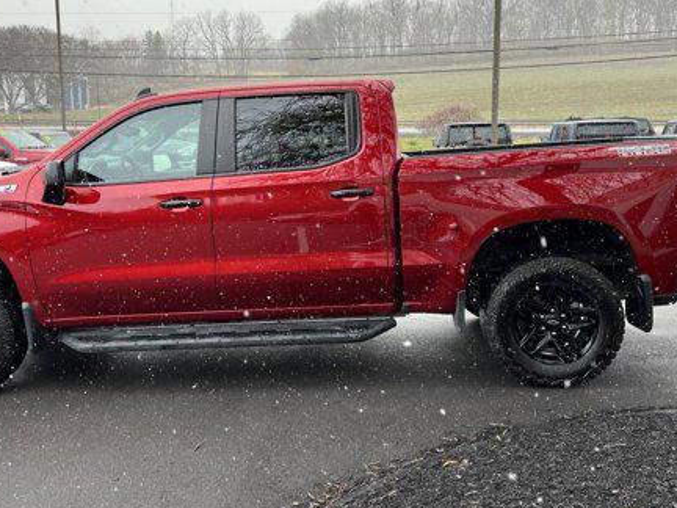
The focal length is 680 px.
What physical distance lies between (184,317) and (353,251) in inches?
47.5

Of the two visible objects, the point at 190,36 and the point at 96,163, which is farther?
the point at 190,36

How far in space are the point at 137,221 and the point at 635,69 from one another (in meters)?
75.8

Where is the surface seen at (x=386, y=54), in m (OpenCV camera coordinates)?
(1.18, -4.98, 16.92)

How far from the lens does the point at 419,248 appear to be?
442 cm

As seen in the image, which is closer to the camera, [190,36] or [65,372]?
[65,372]

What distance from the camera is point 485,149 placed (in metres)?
4.50

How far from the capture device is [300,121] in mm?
4495

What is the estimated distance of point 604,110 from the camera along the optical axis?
49948mm

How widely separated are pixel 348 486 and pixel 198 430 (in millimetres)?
1127

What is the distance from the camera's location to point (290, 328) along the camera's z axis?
4.43m

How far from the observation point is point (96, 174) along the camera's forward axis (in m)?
4.37

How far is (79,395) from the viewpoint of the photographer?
177 inches

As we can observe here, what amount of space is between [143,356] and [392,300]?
2.15 m

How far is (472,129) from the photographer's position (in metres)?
20.6

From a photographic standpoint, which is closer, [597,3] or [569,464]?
[569,464]

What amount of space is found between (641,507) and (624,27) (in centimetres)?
5252

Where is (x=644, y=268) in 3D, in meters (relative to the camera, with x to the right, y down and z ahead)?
(1.94, 0.09, 4.53)

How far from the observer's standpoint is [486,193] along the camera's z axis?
435 cm

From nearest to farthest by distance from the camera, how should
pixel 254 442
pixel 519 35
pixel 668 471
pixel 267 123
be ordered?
1. pixel 668 471
2. pixel 254 442
3. pixel 267 123
4. pixel 519 35

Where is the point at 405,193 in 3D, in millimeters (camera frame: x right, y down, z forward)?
(415, -383, 4330)

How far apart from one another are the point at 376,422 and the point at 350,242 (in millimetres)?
1115

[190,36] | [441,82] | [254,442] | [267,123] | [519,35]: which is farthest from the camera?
[441,82]
